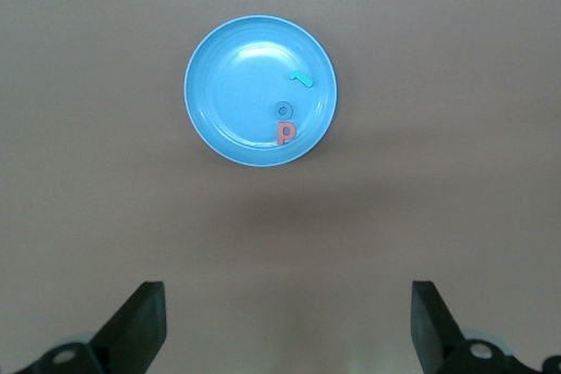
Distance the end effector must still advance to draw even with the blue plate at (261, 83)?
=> About 40.6 cm
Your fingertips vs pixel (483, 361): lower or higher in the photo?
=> Higher
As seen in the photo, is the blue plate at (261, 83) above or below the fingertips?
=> Above
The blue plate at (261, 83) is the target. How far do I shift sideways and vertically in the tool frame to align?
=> Left: 6.3 cm, then up: 9.2 cm
